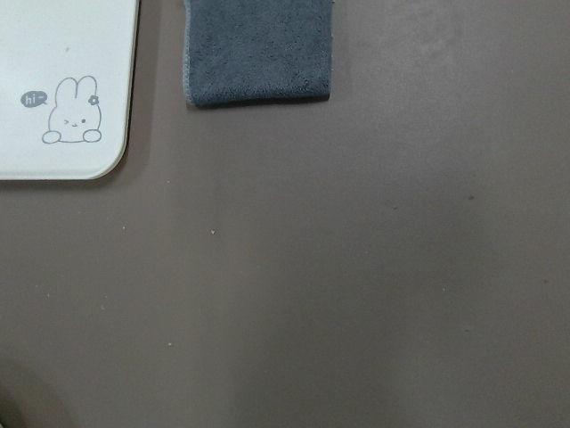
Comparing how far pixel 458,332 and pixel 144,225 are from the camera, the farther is pixel 144,225.
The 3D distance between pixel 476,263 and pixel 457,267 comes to 0.013 metres.
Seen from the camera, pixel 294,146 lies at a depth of 0.332 metres.
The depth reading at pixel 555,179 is 0.294 metres.
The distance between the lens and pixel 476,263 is 0.296 metres.
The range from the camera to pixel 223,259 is 0.331 metres.
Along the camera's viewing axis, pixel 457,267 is 0.298 metres out.
